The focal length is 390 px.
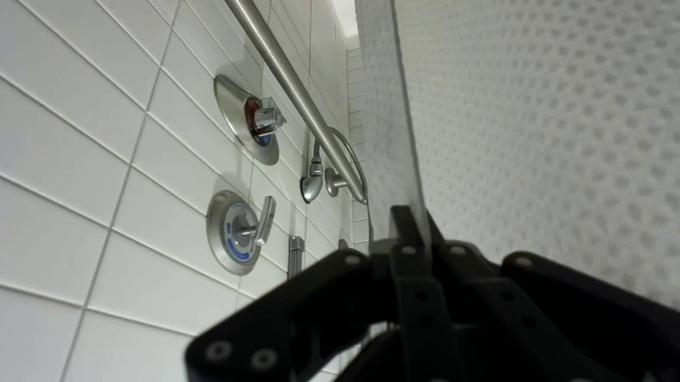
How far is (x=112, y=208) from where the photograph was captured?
378mm

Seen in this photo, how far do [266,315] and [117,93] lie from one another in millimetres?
408

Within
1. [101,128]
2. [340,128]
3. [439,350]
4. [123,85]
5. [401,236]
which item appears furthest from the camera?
[340,128]

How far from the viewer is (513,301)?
94 mm

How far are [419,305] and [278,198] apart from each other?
0.645 meters

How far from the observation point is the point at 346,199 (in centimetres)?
115.4

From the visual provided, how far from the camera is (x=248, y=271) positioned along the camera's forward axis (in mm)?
576

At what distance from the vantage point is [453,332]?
0.278 feet

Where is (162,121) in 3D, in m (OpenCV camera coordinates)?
(-0.214, -0.083, 0.469)

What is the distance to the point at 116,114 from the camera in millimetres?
407

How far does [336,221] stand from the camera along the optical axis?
1.020 metres

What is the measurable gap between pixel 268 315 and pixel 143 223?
0.369m

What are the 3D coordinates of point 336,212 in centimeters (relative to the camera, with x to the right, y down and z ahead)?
(-1.0, 5.8, 103.5)

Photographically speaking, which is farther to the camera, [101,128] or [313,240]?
[313,240]

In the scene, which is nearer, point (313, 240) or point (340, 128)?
point (313, 240)

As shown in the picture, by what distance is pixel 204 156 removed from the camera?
1.758ft

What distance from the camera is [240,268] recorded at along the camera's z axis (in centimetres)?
55.7

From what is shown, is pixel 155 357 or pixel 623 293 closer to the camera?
pixel 623 293

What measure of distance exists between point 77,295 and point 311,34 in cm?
98.3

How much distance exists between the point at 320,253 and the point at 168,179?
46.7 centimetres

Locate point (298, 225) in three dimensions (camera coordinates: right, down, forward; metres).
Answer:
(-0.085, 0.070, 0.789)

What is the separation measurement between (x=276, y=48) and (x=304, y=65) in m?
0.378

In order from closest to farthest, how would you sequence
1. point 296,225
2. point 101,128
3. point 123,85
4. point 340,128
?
1. point 101,128
2. point 123,85
3. point 296,225
4. point 340,128
